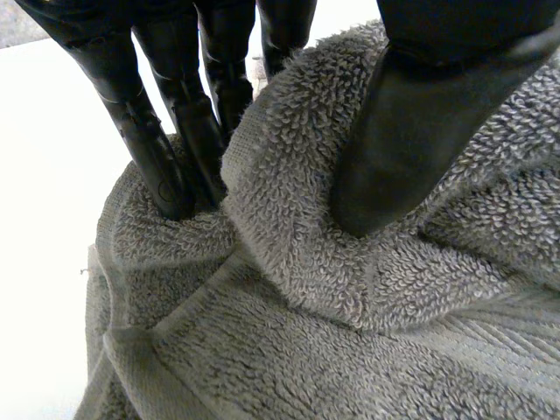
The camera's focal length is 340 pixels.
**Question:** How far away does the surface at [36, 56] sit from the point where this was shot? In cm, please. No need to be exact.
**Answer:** About 49 cm.

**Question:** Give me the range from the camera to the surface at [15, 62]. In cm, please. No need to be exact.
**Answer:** About 48 cm.

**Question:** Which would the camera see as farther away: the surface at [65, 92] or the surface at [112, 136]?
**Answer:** The surface at [65, 92].

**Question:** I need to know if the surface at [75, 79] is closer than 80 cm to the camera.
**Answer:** Yes.

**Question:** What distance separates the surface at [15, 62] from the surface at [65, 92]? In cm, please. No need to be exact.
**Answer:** About 17 cm.

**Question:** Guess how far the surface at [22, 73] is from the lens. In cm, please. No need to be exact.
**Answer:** About 45 cm.

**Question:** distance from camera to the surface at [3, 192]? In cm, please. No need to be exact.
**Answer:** About 28 cm.

